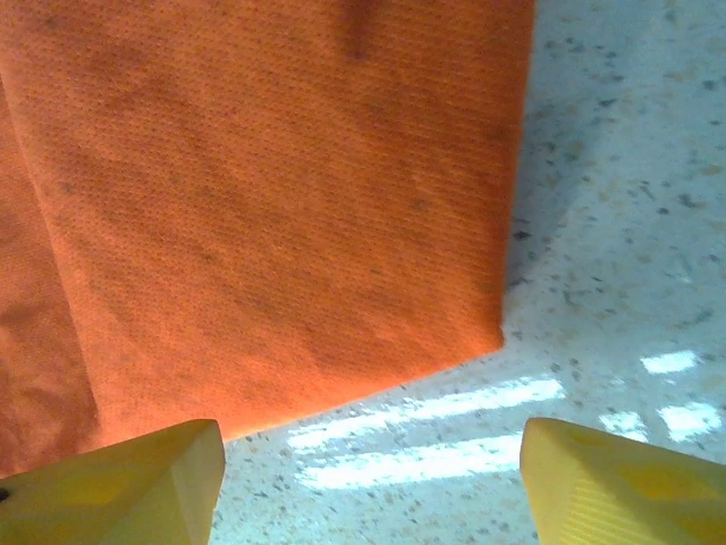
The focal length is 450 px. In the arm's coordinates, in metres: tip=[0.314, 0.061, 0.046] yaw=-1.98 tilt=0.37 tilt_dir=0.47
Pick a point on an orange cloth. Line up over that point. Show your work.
Orange cloth: at (255, 193)
Where the gripper would land: (396, 390)
Gap right in the image: about -0.031 m
Gap up in the image: about 0.051 m
Image right, in the arm's axes = (cos(yaw), sin(yaw)) = (cos(-1.98), sin(-1.98)) = (-0.398, -0.917)
Image up, in the arm's axes = (-sin(yaw), cos(yaw)) = (0.917, -0.398)
Move = gap right * image right + gap up * image up = -0.031 * (-0.398, -0.917) + 0.051 * (0.917, -0.398) = (0.059, 0.008) m
Goal = tip + move = (0.314, 0.061) + (0.059, 0.008) = (0.373, 0.069) m
Length of the move = sqrt(0.059^2 + 0.008^2) = 0.060 m
Lined up to begin with (within 0.02 m)? 0.060 >= 0.02, so no
